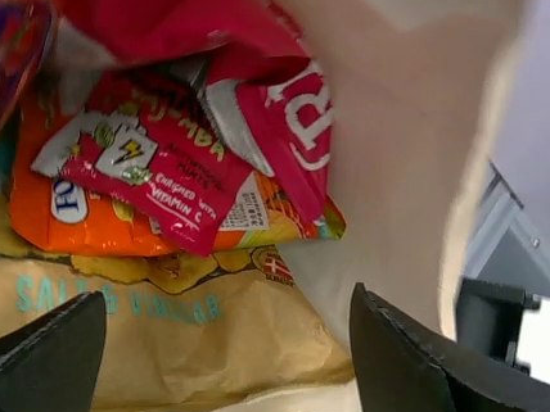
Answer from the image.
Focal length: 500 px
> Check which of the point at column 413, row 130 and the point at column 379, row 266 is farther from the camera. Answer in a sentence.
Between the point at column 413, row 130 and the point at column 379, row 266, the greater distance from the camera belongs to the point at column 379, row 266.
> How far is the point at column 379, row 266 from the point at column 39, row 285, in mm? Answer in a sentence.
Taking depth into account, the point at column 379, row 266 and the point at column 39, row 285 are 141 mm apart.
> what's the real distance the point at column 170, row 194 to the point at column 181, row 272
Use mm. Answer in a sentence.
The actual distance between the point at column 170, row 194 and the point at column 181, row 272 is close to 35 mm.
